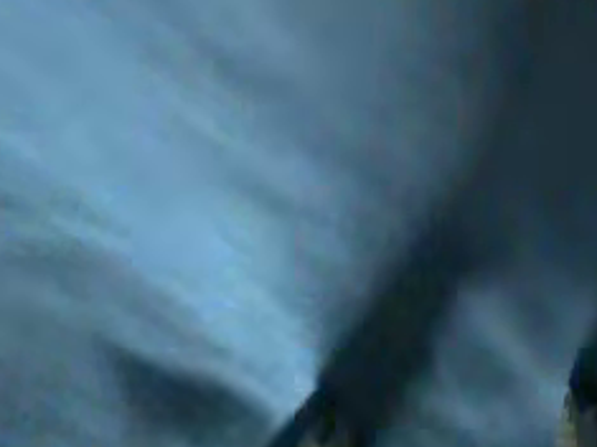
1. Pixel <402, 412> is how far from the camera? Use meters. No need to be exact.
About 0.10 meters
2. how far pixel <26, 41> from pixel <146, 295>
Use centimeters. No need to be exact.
About 3 centimeters
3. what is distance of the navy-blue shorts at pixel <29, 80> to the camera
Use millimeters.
About 102 millimeters
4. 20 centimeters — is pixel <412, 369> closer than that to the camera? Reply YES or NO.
YES
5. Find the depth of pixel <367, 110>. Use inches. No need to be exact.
About 4 inches
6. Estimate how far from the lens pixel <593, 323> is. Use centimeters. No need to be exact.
About 9 centimeters
